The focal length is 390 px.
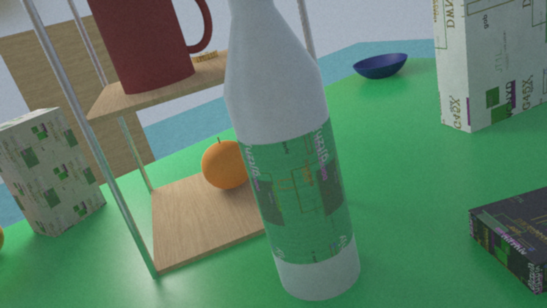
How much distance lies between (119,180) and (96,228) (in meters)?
0.17

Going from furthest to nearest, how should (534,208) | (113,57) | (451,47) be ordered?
(451,47) > (113,57) > (534,208)

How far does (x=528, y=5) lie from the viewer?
505mm

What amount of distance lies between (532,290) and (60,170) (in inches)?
23.18

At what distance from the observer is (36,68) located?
89.44 inches

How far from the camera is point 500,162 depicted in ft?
1.49

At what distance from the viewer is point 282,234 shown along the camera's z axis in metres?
0.31

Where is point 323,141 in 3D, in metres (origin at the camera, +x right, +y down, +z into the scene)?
(0.037, -0.009, 0.287)

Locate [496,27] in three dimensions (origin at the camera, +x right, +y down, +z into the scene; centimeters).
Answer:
(28.8, -16.4, 49.9)

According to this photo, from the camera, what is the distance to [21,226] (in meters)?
0.64

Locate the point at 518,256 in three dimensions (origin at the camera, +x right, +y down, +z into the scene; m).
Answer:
(0.184, 0.077, 0.289)

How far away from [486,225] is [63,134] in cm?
56.1

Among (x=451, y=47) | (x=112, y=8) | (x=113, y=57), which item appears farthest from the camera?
(x=451, y=47)

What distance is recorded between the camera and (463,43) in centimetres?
49.5

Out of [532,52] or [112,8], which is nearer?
[112,8]

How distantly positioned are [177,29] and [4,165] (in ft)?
1.09

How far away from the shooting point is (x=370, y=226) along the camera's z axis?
40.6cm

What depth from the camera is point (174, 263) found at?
424 mm

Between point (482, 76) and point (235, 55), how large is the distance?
15.51 inches

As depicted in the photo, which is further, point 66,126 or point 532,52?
point 66,126

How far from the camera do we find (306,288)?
0.33 metres

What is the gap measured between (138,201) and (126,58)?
0.28m

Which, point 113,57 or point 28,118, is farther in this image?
point 28,118
